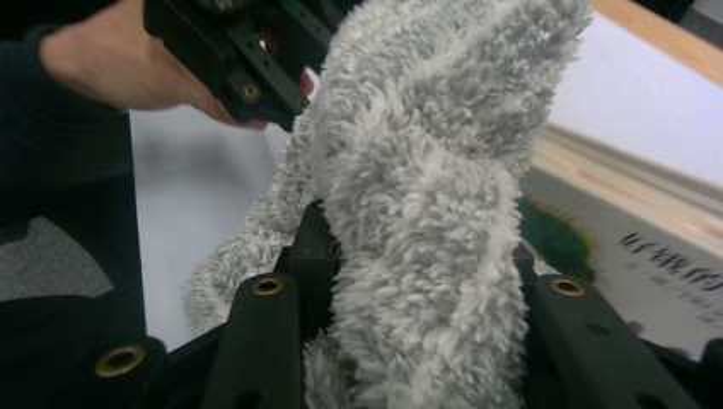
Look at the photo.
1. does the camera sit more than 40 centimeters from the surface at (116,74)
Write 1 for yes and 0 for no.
0
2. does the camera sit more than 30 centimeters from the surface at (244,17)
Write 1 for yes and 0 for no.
0
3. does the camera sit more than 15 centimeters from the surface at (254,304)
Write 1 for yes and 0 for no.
0
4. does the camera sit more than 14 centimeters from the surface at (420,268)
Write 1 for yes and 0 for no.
0
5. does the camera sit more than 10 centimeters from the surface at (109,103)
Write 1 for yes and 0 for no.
1
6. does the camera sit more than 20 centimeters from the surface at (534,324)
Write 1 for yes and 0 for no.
0
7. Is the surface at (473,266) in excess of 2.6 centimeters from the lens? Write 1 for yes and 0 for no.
1
